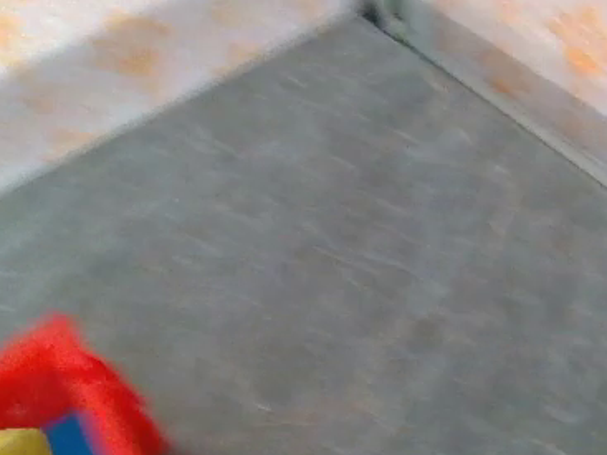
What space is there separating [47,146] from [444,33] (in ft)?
1.005

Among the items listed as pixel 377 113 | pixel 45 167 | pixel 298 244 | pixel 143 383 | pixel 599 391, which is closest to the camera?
pixel 599 391

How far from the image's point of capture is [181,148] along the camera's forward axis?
0.451 metres

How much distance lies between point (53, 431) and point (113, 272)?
120 millimetres

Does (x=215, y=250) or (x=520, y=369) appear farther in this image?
(x=215, y=250)

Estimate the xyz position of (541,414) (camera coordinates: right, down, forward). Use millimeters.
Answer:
(107, 84, 282)

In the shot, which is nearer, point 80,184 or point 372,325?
point 372,325

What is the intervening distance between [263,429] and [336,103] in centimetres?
23.2

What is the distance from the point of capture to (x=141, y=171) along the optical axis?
1.456 feet

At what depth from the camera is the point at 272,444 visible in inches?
11.93

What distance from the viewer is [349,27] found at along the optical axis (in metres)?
0.503

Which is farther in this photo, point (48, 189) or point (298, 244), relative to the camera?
point (48, 189)

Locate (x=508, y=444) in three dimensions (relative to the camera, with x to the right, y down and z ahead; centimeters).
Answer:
(9.1, 9.6, 27.8)

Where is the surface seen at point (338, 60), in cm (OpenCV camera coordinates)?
(2.7, -12.4, 47.9)

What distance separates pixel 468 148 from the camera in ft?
1.294

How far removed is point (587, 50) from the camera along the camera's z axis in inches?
15.11

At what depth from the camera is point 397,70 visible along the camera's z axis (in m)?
0.458

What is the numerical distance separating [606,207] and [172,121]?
0.296 meters

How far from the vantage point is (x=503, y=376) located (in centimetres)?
29.7

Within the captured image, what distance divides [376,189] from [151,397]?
0.559 feet

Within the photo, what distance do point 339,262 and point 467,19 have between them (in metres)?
0.241

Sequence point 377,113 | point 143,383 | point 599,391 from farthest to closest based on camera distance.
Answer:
point 377,113 > point 143,383 > point 599,391

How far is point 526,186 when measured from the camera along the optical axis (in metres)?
0.366
